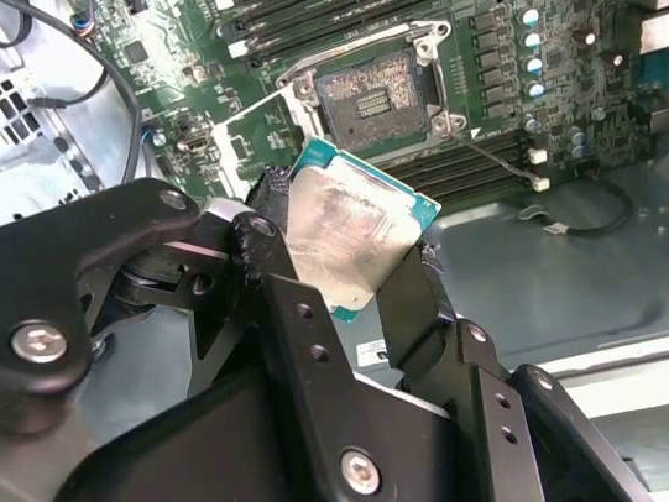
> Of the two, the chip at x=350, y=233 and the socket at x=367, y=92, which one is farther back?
The more distant is the socket.
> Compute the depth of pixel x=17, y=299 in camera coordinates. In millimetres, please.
Maybe 62 millimetres.
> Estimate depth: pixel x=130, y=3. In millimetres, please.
About 264 millimetres.
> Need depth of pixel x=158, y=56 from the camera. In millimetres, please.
About 280 millimetres.
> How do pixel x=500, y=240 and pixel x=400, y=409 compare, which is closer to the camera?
Pixel x=400, y=409, it seems.
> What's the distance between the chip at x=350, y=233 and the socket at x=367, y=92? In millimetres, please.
170 millimetres
